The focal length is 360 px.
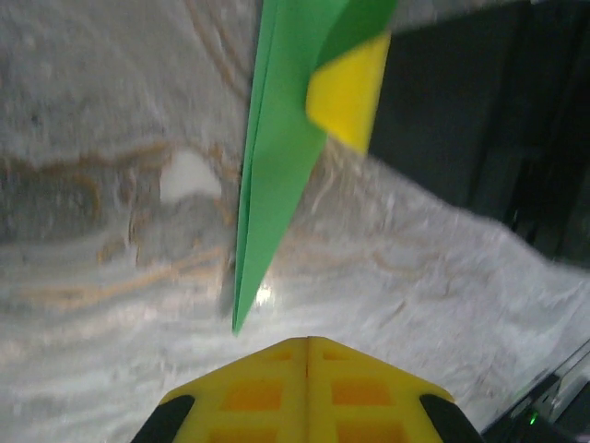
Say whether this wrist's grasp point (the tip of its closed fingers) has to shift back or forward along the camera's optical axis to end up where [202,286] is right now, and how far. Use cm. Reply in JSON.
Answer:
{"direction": "forward", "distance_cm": 4.4}

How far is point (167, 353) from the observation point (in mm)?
136

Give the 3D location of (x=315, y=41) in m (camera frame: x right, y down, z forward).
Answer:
(0.006, -0.068, 0.135)

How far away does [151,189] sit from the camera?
11.7 cm

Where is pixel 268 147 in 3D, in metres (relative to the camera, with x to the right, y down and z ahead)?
(-0.011, -0.028, 0.135)

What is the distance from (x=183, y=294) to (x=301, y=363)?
73 mm

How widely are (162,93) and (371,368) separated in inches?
3.83

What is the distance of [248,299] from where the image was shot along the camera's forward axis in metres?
0.149

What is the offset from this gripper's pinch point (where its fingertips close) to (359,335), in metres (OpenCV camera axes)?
(0.032, 0.028, 0.109)

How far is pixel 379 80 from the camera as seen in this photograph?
0.107m

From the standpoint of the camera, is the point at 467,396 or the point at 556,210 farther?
the point at 467,396

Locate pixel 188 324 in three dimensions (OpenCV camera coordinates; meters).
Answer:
(-0.042, 0.039, 0.138)

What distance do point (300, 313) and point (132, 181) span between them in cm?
9.6

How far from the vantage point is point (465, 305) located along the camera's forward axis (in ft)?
0.874

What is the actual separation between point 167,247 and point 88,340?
0.128 ft

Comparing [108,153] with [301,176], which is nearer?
[108,153]

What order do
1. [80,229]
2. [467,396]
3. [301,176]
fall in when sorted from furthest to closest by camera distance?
[467,396] > [301,176] > [80,229]

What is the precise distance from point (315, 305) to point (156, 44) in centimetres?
12.6

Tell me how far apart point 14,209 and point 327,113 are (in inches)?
3.87

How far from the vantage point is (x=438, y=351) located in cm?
26.2

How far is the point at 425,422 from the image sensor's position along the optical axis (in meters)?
0.055

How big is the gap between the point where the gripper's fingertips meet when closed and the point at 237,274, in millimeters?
58

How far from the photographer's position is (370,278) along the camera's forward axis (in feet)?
0.634

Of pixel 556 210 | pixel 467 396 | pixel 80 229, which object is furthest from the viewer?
pixel 467 396

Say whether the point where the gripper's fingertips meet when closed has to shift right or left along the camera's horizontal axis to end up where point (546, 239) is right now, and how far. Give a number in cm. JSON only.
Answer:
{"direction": "right", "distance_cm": 6.0}

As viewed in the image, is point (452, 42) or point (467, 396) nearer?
point (452, 42)

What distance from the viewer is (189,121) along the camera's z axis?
0.386 ft
